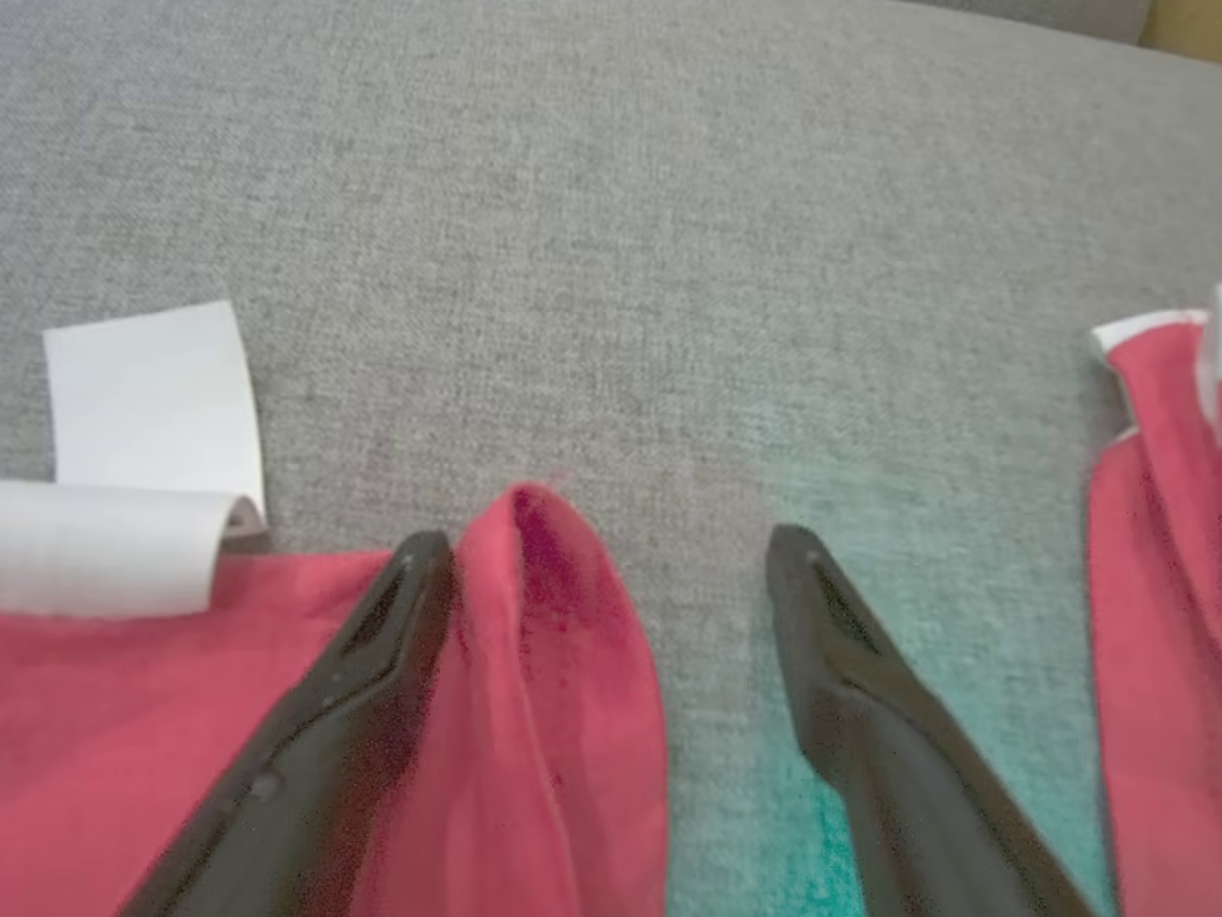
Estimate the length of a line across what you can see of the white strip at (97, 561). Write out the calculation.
Actual span ≈ 1.4 cm
Opposite edges: (95, 616), (102, 488)
Apparent span = √((102 - 95)² + (616 - 488)²) = 128 px
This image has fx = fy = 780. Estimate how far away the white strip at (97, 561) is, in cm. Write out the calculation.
Depth = focal length × actual span / apparent span = 780 × 1.4 / 128 = 8.5 cm
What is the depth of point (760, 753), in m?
0.10
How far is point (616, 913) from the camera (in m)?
0.08
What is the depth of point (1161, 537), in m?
0.11
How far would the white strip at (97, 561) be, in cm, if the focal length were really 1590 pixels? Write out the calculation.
Depth = focal length × actual span / apparent span = 1590 × 1.4 / 128 = 17.4 cm
